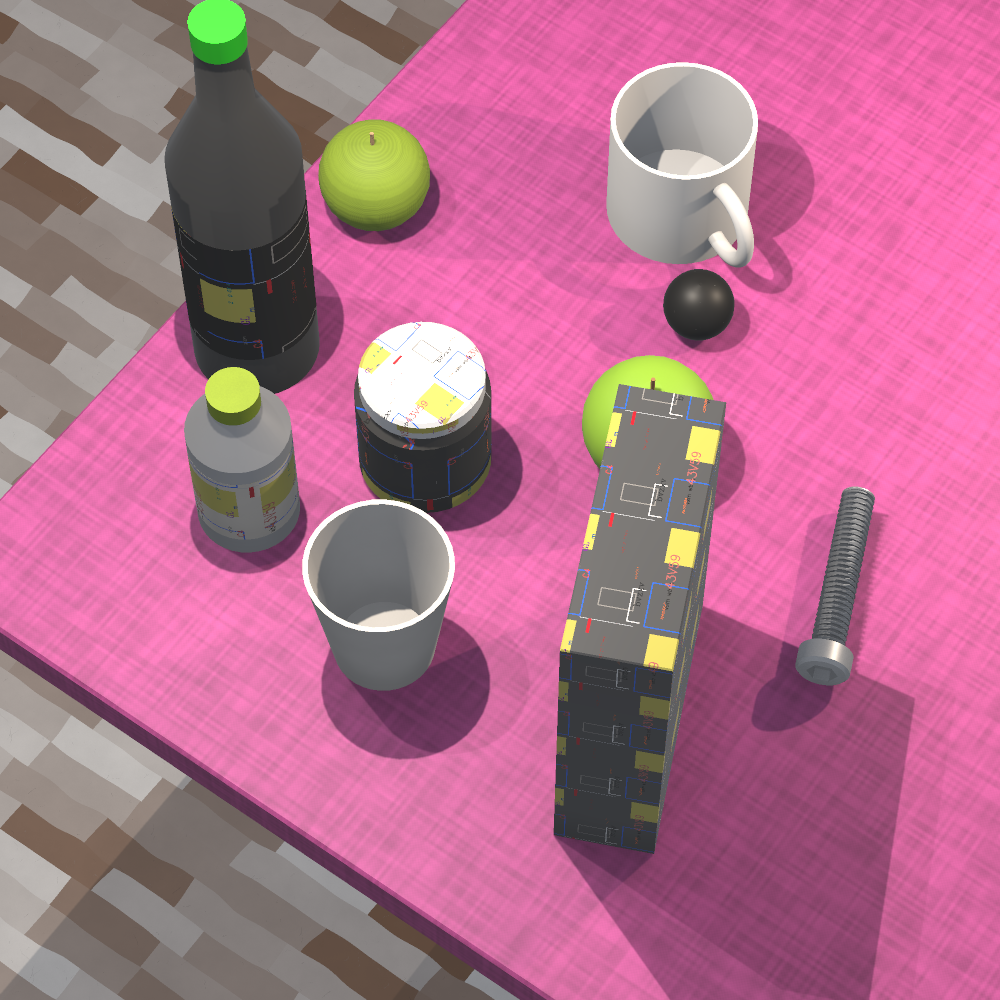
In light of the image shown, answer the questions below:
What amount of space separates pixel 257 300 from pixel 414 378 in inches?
4.06

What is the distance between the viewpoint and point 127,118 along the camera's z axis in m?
2.909

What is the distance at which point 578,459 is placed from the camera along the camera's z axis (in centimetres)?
179.4

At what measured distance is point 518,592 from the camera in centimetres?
174.8

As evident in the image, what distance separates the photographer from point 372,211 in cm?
183.8

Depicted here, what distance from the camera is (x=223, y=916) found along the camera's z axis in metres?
2.487

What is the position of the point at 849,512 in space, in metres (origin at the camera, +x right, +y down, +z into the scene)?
(0.201, 0.007, 1.747)

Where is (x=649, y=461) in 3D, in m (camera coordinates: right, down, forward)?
(0.076, -0.019, 1.539)

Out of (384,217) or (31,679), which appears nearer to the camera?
(384,217)

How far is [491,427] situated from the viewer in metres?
1.763

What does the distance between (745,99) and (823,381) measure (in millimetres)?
176

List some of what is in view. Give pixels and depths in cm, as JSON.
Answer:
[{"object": "jar", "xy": [423, 416], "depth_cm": 169.6}, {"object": "ball", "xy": [698, 304], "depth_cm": 180.3}]

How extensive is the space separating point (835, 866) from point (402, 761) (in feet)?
0.807

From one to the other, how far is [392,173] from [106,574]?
0.299 meters

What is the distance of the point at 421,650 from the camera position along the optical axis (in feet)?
5.508

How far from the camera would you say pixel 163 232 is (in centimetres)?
284.0

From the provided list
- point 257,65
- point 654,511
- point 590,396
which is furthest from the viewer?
point 257,65

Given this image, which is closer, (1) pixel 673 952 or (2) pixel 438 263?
(1) pixel 673 952
